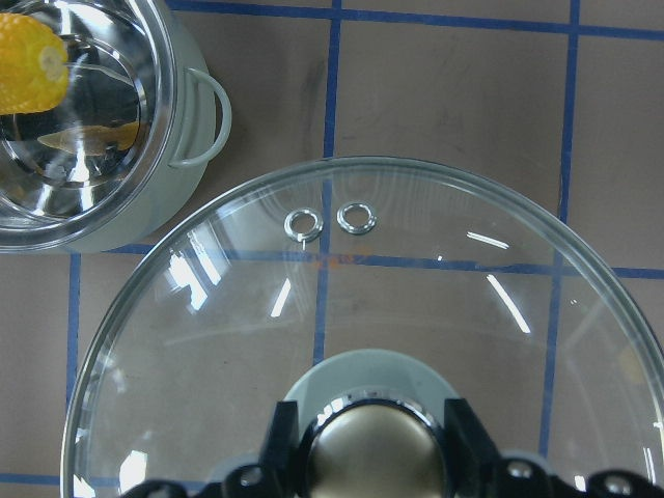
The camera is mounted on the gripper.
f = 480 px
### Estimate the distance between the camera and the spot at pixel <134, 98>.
40.8 cm.

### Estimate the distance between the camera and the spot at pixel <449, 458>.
13.5 cm.

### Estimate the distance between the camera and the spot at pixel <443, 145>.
47.2 cm.

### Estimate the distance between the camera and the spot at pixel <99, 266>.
47.1 cm.

